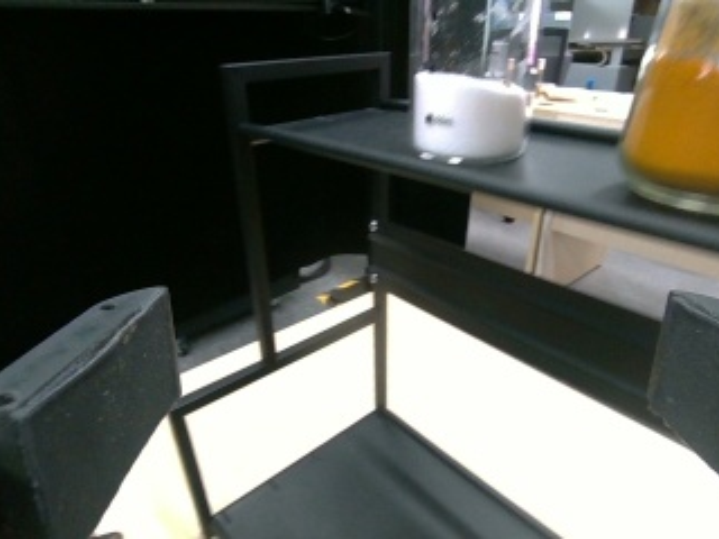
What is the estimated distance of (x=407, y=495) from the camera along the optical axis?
0.398 meters

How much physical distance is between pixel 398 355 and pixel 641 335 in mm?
216

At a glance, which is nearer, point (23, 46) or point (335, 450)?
point (335, 450)

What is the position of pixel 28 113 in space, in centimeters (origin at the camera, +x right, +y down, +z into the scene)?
(-73.3, -34.6, 108.2)

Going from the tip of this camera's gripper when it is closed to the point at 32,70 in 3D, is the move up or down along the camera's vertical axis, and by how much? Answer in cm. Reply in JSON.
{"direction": "up", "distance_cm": 44.0}

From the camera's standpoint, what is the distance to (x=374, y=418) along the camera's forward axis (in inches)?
18.72

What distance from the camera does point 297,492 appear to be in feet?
1.318

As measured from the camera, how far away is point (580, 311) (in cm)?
28.6

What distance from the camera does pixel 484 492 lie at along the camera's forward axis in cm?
39.7

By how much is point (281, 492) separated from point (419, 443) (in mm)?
128

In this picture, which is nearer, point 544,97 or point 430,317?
point 430,317

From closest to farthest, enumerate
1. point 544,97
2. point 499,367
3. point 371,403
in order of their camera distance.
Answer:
point 499,367, point 371,403, point 544,97

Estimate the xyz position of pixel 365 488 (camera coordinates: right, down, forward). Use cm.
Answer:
(0.5, 18.2, 40.5)

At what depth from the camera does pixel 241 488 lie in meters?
0.414

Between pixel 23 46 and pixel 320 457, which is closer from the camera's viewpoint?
pixel 320 457

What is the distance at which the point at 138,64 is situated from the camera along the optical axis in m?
1.190

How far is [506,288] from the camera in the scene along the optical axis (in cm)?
31.9

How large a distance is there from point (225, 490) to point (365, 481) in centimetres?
11.6

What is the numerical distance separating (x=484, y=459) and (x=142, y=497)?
0.939 ft

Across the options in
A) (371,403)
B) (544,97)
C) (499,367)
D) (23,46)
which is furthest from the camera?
(544,97)

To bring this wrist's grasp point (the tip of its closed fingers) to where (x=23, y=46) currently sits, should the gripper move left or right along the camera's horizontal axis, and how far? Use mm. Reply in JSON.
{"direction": "left", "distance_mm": 728}

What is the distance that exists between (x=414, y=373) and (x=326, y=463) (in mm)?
110

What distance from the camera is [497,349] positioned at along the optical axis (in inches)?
13.37

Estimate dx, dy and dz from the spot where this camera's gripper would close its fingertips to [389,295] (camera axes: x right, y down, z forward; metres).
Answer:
(0.016, 0.015, 0.305)

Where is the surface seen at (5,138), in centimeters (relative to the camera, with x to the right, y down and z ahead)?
(-77.2, -28.7, 106.7)

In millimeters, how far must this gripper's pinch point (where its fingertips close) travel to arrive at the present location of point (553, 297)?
216

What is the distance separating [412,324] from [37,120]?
1096 millimetres
